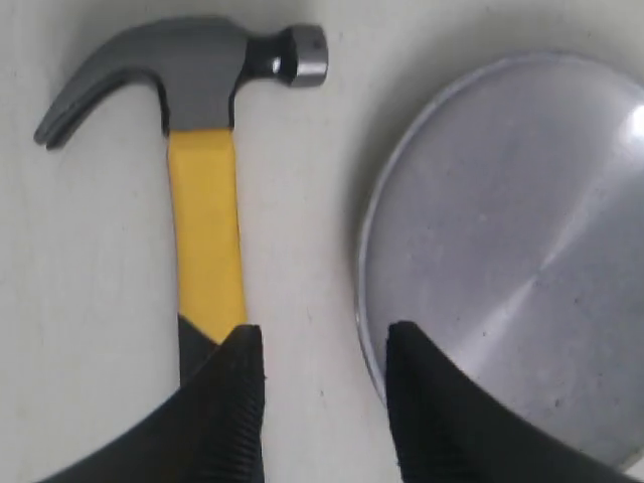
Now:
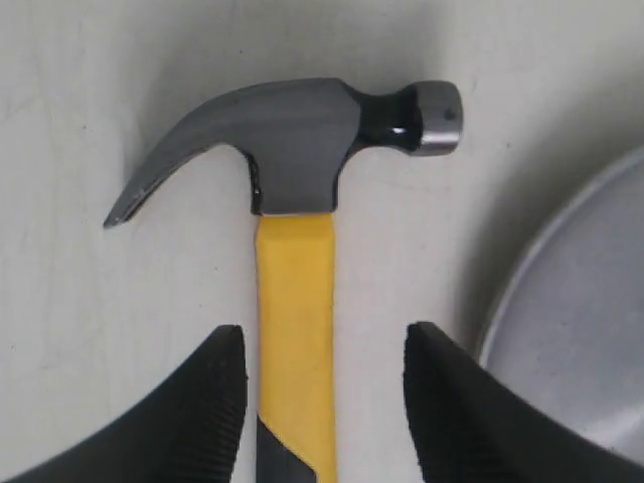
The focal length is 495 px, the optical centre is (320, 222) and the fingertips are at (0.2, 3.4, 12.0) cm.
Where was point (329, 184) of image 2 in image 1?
[226, 104]
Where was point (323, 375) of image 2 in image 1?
[233, 264]
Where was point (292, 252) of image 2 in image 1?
[199, 160]
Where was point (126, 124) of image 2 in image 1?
[51, 70]
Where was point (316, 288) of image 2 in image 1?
[222, 190]
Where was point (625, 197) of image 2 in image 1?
[459, 115]
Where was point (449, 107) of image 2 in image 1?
[316, 39]
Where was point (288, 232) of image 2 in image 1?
[194, 144]
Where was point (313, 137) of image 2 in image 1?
[208, 63]
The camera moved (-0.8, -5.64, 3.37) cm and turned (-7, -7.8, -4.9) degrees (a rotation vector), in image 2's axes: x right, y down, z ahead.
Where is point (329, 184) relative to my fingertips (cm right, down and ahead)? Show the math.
In image 1: (226, 104)
Lens distortion: small
Without the rotation = (226, 104) rotated by (7, 7.8, 4.9) degrees = (305, 35)
Shift in y = 35 - 184 = -149 px
Pixels from centre = 35 - 222 = -187 px
Depth = (focal length × move down - pixels from centre × move ahead) / shift = (495 × (-5.64) - (-187) × 3.37) / (-149) = (-2791.8 - (-630.19)) / (-149) = -2161.61 / (-149) = 14.5 cm
Right of the camera = (x - centre x) × depth / focal length = (329 - 320) × 14.5 / 495 = 0.3 cm
Down from the camera = (y - centre y) × depth / focal length = (184 - 222) × 14.5 / 495 = -1.1 cm
From the fingertips = (right, down, depth) - fingertips = (0.3, -1.1, 14.5) - (0.2, 3.4, 12.0) = (0.1, -4.5, 2.5) cm
Is that point where the fingertips would close? no
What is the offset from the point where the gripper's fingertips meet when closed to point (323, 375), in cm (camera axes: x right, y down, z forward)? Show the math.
In image 1: (233, 264)
Lens distortion: small
Without the rotation = (233, 264) rotated by (7, 7.8, 4.9) degrees = (301, 199)
Shift in y = 199 - 375 = -176 px
Pixels from centre = 199 - 222 = -23 px
Depth = (focal length × move down - pixels from centre × move ahead) / shift = (495 × (-5.64) - (-23) × 3.37) / (-176) = (-2791.8 - (-77.51)) / (-176) = -2714.29 / (-176) = 15.4 cm
Right of the camera = (x - centre x) × depth / focal length = (323 - 320) × 15.4 / 495 = 0.1 cm
Down from the camera = (y - centre y) × depth / focal length = (375 - 222) × 15.4 / 495 = 4.8 cm
From the fingertips = (right, down, depth) - fingertips = (0.1, 4.8, 15.4) - (0.2, 3.4, 12.0) = (-0.1, 1.4, 3.4) cm
Is that point where the fingertips would close? no
